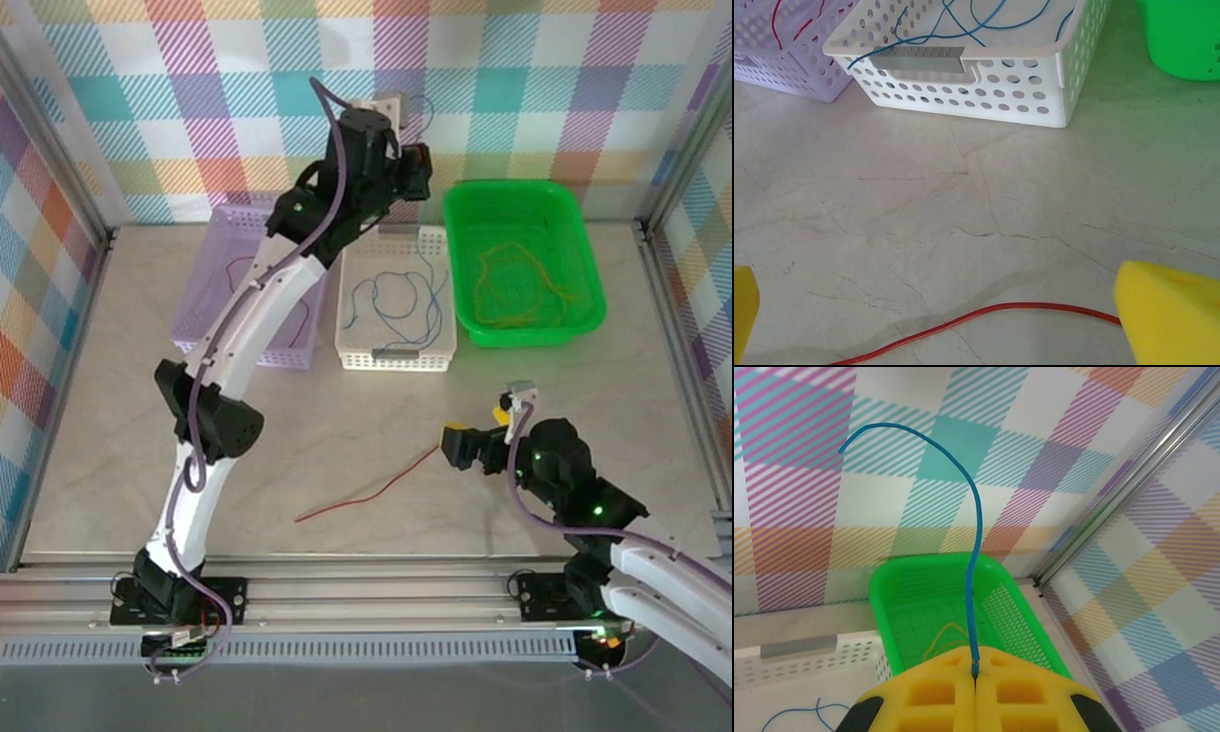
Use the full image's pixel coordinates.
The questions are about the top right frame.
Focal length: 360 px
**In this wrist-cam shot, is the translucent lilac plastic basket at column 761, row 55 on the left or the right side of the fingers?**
Left, I think.

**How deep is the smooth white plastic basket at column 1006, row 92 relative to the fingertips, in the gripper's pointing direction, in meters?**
Around 0.177 m to go.

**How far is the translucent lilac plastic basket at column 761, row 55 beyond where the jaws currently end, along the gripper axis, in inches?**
The translucent lilac plastic basket at column 761, row 55: 11.5 in.

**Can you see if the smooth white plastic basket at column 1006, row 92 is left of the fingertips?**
No

